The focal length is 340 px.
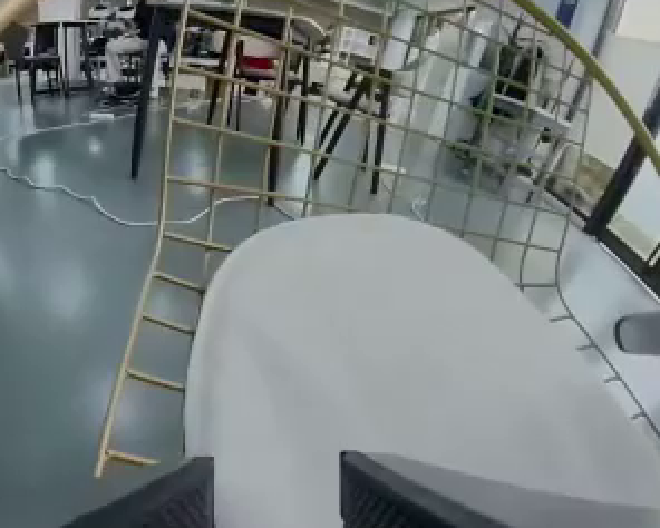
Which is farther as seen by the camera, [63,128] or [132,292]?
[63,128]

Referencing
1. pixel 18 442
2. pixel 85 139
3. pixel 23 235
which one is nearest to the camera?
pixel 18 442

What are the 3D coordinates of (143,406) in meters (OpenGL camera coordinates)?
(-0.359, -0.276, -0.552)

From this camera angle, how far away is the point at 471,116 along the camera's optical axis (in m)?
3.825

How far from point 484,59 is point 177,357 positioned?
14.841 feet

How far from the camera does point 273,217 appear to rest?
1307mm

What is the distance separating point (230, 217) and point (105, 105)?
2035 millimetres

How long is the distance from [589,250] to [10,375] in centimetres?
328.5

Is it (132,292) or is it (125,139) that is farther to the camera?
(125,139)

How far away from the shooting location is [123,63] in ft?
9.446

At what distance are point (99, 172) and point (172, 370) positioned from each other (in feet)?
3.659

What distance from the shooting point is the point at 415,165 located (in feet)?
8.720

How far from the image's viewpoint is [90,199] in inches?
41.90

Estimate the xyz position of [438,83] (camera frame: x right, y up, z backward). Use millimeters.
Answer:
(1495, 2446, -4310)

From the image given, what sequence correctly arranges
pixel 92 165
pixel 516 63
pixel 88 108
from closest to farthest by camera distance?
pixel 92 165 → pixel 88 108 → pixel 516 63

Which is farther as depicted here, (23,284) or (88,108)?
(88,108)

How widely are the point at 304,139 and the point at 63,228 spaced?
1764 millimetres

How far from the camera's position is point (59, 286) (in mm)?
700

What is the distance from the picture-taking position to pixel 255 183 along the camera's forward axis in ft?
5.010

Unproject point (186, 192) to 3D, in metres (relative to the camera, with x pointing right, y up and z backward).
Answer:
(-0.575, 0.300, -1.276)

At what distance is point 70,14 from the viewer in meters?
2.085

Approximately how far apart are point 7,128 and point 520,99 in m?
4.311

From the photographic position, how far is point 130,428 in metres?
0.507
